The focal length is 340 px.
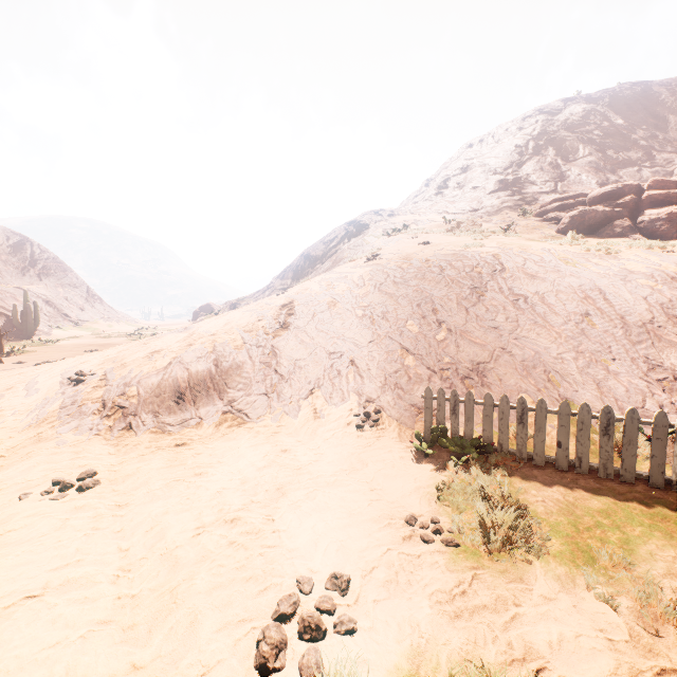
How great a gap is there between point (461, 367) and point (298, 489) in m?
4.65

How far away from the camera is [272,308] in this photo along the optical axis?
34.8ft

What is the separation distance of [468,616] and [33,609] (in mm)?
3482

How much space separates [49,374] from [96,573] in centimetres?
710

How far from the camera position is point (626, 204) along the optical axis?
584 inches

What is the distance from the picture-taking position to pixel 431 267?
36.9 feet

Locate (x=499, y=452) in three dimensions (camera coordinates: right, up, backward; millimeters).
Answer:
(2535, -1787, -5320)

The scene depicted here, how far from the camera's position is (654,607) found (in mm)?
2693

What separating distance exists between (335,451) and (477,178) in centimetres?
3169

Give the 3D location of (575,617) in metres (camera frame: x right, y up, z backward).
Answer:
(1.83, -2.15, -2.61)

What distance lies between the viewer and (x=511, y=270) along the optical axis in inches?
400

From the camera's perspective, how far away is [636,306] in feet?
27.4

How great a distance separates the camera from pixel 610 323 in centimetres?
812

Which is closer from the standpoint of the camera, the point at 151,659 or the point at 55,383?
the point at 151,659

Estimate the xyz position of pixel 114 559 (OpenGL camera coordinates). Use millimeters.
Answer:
(-2184, -2153, -3305)

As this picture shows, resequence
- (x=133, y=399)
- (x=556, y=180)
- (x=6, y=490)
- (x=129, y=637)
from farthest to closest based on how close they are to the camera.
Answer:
(x=556, y=180), (x=133, y=399), (x=6, y=490), (x=129, y=637)

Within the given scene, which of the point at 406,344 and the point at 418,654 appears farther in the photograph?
the point at 406,344

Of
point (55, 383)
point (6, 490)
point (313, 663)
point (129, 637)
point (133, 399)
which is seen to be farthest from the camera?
point (55, 383)

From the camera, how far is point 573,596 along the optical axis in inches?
111

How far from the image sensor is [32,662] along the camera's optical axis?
2328 millimetres

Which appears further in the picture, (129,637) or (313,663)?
(129,637)

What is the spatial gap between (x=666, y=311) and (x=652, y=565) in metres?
7.55

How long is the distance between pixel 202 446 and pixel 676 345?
1009 centimetres
